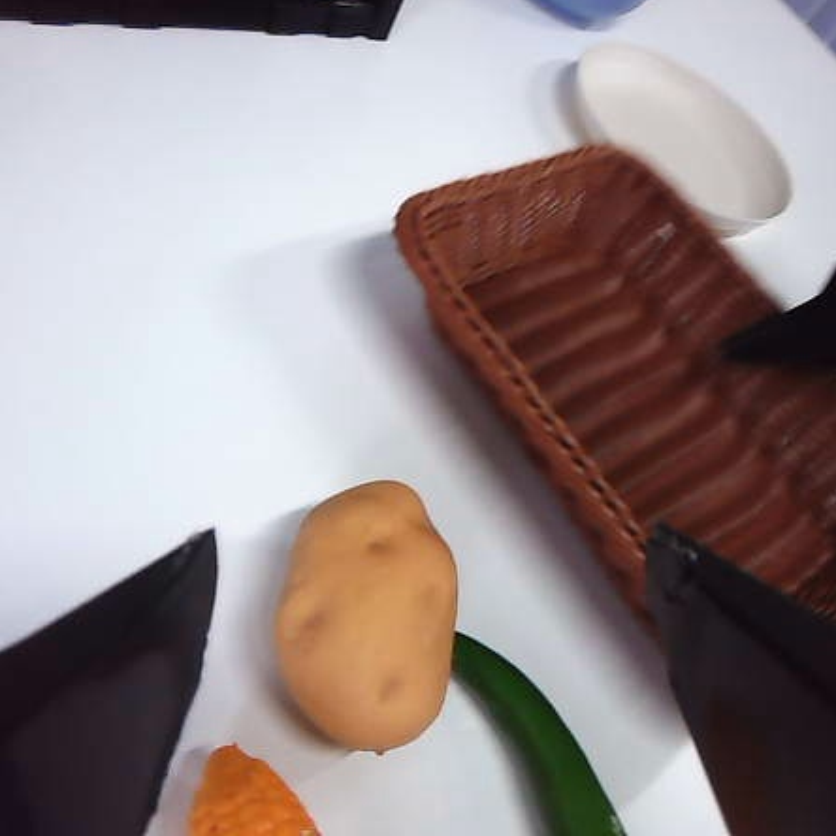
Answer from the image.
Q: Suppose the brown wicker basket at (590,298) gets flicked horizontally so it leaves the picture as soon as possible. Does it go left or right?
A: right
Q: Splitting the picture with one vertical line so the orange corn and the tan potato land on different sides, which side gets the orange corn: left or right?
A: left
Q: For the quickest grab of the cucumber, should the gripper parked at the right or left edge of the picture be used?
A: right
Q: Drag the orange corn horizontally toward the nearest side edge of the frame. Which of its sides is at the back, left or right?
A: right
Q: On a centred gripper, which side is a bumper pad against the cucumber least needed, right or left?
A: left
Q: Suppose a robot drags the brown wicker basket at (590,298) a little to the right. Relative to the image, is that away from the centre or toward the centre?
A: away from the centre
